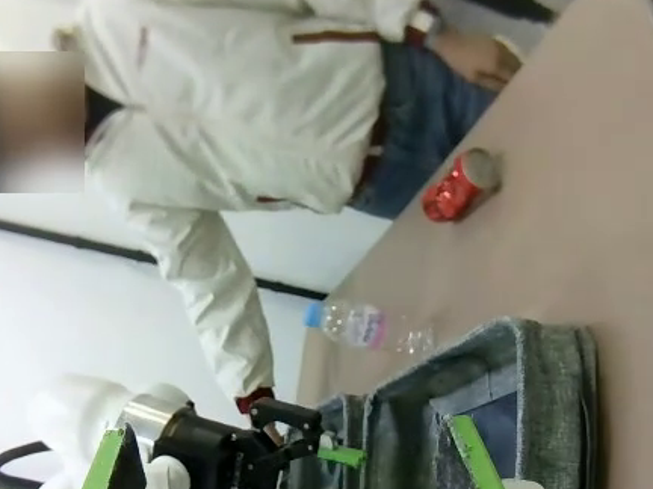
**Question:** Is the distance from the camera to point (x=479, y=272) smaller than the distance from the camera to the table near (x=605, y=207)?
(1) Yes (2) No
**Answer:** 2

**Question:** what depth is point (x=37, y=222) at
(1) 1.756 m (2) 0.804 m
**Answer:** 1

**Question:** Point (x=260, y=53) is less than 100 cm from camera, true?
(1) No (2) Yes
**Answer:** 2

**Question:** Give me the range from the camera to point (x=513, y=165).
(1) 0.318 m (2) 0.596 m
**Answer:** 2

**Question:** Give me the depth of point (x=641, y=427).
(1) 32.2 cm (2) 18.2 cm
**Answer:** 1

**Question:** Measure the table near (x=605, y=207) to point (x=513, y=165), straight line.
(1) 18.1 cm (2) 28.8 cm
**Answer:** 1

